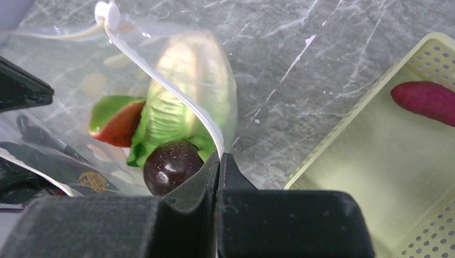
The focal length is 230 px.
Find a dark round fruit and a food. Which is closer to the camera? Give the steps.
Dark round fruit: pixel (174, 162), depth ≈ 20.3 cm
Food: pixel (424, 98), depth ≈ 32.3 cm
Depths: 20.3 < 32.3
Closer: dark round fruit
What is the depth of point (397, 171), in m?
0.365
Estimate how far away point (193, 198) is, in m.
0.076
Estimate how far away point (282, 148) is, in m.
0.394
